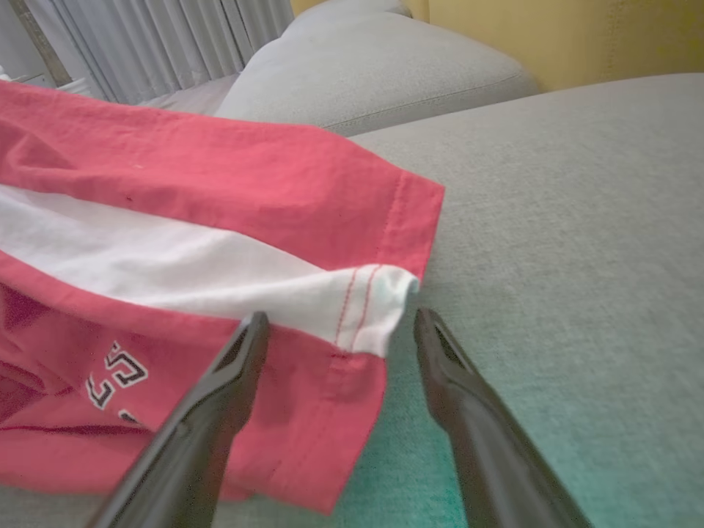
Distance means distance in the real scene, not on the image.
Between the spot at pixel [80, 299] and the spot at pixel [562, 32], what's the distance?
64.6 cm
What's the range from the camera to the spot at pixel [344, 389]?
10.2 cm
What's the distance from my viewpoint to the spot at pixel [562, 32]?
52.1 cm
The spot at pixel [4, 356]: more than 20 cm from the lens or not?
No
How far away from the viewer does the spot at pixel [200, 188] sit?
13.2 cm
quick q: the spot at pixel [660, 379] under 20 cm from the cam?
Yes
